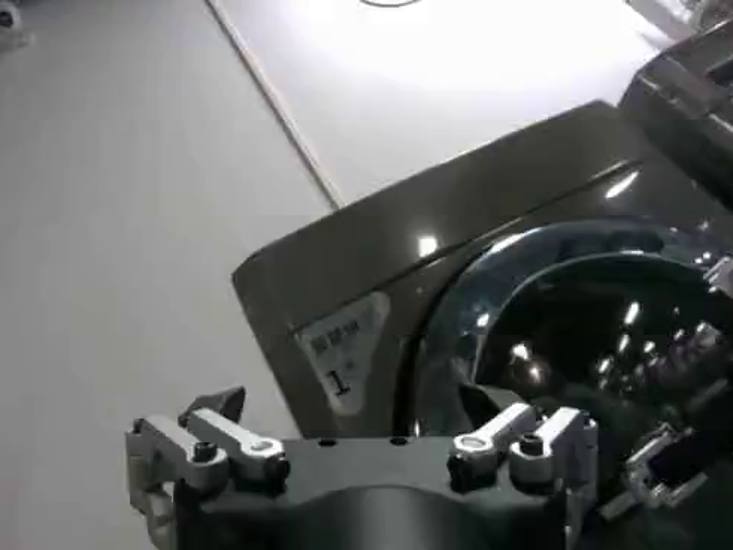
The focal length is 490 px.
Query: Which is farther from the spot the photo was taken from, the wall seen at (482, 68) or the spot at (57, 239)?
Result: the wall seen at (482, 68)
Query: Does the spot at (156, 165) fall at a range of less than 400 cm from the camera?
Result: yes
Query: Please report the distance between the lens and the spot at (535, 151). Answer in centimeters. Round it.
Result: approx. 74 cm
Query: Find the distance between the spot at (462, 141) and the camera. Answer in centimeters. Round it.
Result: approx. 166 cm
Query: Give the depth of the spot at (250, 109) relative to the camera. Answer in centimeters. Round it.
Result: approx. 174 cm
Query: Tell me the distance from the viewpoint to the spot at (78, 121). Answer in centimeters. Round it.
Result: approx. 173 cm
